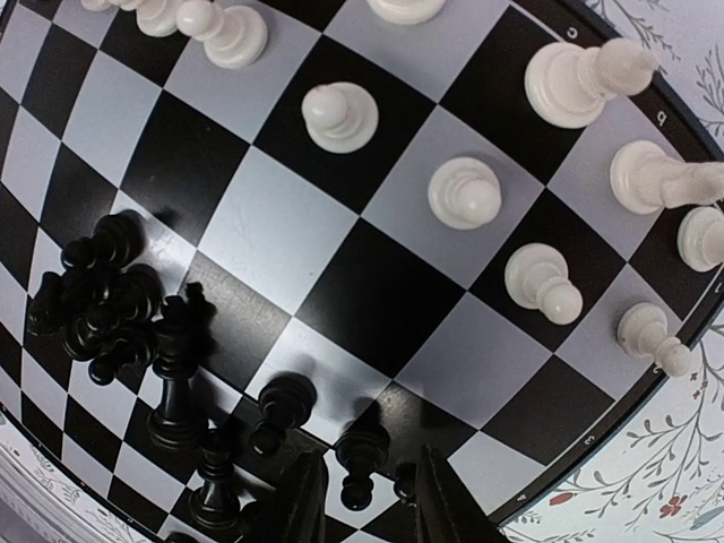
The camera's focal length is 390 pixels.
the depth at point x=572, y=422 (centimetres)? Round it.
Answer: The depth is 10 cm.
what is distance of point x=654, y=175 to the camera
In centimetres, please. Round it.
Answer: It's about 7 cm away.
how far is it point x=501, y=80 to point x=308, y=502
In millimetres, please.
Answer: About 100 mm.
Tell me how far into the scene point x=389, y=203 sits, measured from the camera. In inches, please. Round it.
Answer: I'd say 3 in.
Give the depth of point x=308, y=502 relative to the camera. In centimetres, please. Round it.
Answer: Point x=308, y=502 sits about 7 cm away.
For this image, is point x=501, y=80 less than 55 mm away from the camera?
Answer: no
